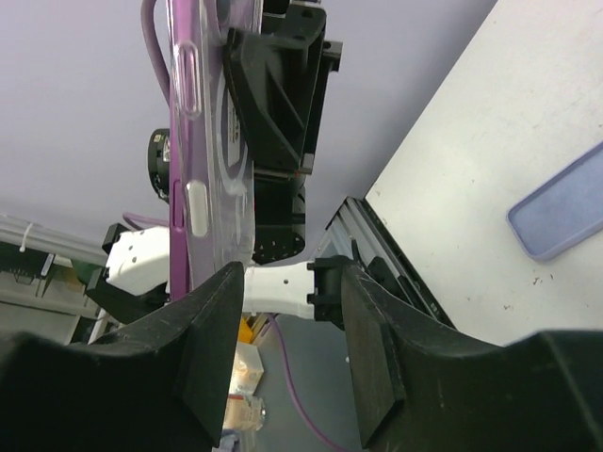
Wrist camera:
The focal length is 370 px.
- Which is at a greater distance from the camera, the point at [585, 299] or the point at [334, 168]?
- The point at [334, 168]
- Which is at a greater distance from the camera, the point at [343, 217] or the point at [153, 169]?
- The point at [343, 217]
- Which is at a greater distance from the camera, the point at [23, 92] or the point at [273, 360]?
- The point at [273, 360]
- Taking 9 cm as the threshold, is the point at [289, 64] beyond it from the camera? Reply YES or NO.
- YES
